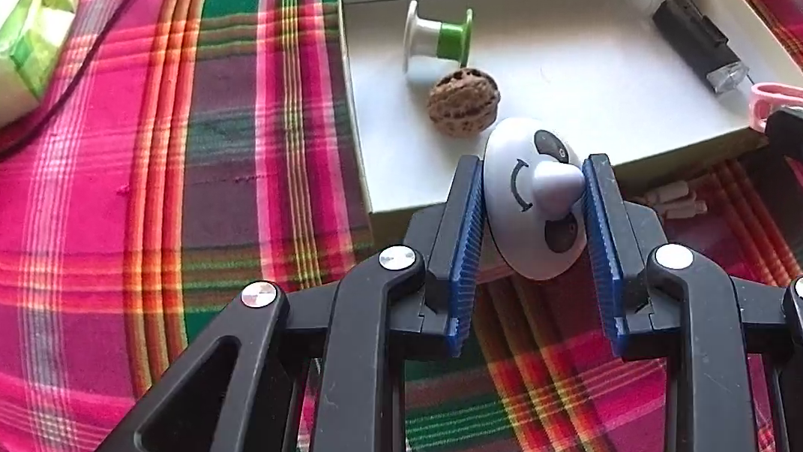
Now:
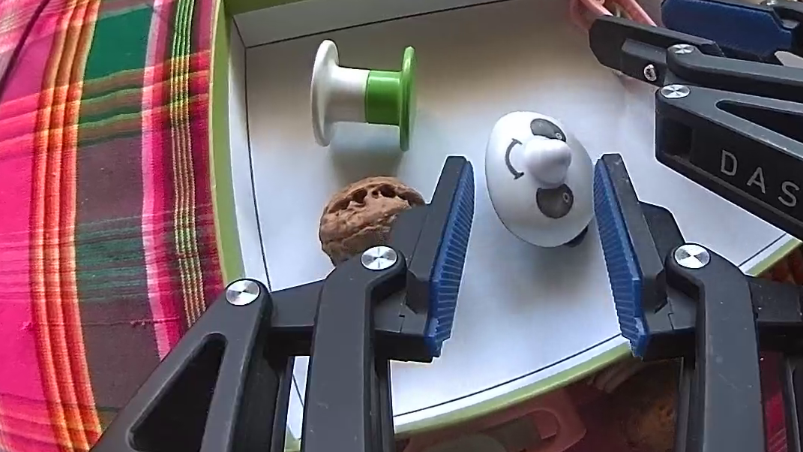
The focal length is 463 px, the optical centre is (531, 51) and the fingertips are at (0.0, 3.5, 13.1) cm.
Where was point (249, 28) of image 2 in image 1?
out of view
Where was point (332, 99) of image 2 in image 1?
[416, 37]
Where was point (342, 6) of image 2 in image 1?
out of view
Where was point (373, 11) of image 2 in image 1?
out of view
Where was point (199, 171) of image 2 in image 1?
[307, 77]
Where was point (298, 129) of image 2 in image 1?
[386, 57]
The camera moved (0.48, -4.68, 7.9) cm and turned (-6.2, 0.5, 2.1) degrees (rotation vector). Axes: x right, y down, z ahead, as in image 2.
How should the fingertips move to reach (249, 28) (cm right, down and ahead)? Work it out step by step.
Same point in image 1: out of view, so can't triangulate
Estimated depth ≈ 15.2 cm
Right of the camera ≈ -10.7 cm
Down from the camera ≈ -0.9 cm
From the fingertips = (right, down, depth) - fingertips = (-10.7, -0.9, 15.2) - (0.0, 3.5, 13.1) = (-10.7, -4.4, 2.1) cm
Between the fingers? no
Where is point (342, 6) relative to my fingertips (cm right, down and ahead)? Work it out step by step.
Same point in image 1: out of view, so can't triangulate
Estimated depth ≈ 16.6 cm
Right of the camera ≈ -7.2 cm
Down from the camera ≈ -1.7 cm
From the fingertips = (right, down, depth) - fingertips = (-7.2, -1.7, 16.6) - (0.0, 3.5, 13.1) = (-7.2, -5.2, 3.5) cm
Between the fingers? no
